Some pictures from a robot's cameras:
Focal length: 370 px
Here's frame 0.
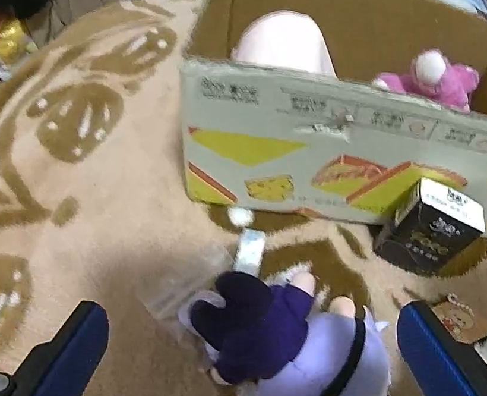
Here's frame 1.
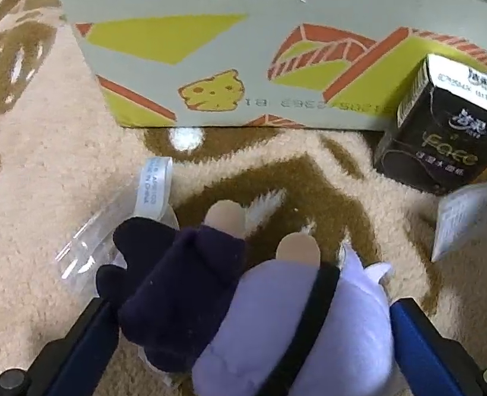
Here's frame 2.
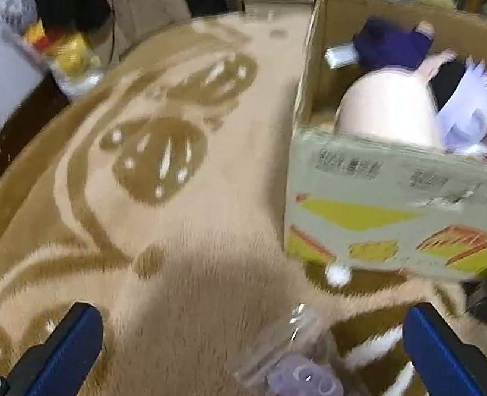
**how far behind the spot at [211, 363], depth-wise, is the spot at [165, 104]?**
5.9 inches behind.

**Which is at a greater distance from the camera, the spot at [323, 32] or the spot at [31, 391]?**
The farther one is the spot at [323, 32].

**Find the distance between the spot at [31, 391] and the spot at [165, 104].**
Roughly 12.3 inches in a straight line.

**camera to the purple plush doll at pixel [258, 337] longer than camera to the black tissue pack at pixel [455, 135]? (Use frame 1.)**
no

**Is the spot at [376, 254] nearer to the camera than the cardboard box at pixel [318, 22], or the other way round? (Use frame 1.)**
I'd say the cardboard box at pixel [318, 22].

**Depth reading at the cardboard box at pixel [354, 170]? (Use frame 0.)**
The depth is 7.6 inches.

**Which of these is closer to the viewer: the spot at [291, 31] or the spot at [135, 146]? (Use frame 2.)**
The spot at [135, 146].

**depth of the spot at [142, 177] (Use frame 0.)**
That's 9.9 inches.

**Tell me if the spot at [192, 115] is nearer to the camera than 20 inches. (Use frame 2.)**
yes

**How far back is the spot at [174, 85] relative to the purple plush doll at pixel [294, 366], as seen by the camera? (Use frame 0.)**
6.7 inches farther.

